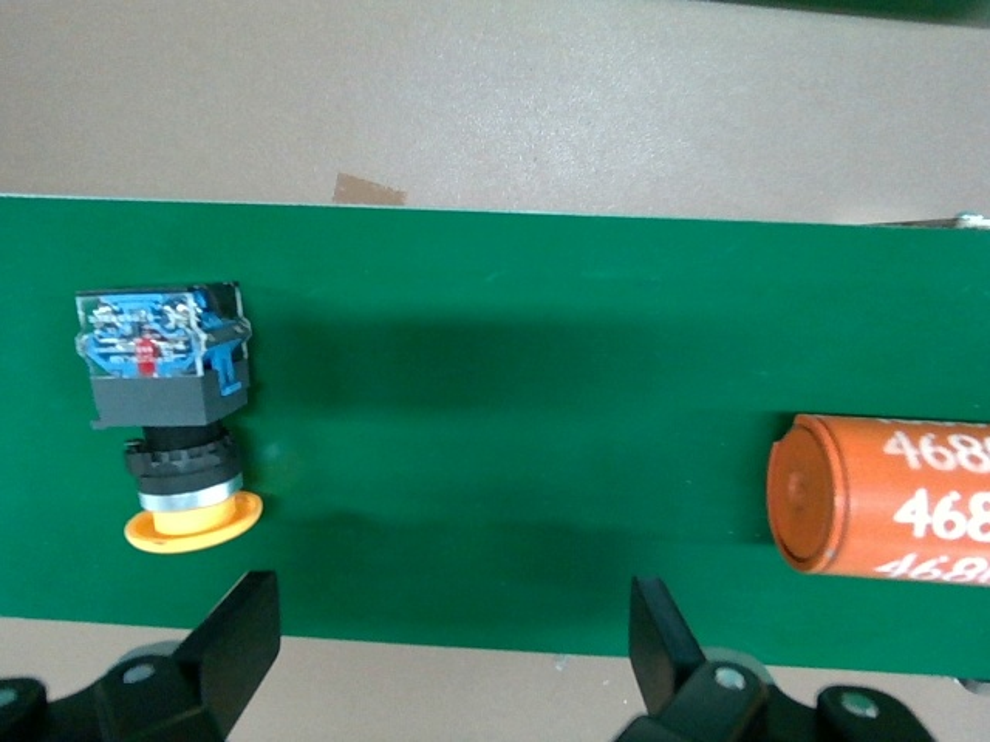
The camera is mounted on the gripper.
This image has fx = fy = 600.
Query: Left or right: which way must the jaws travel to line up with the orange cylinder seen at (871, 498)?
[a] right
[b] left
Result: [a]
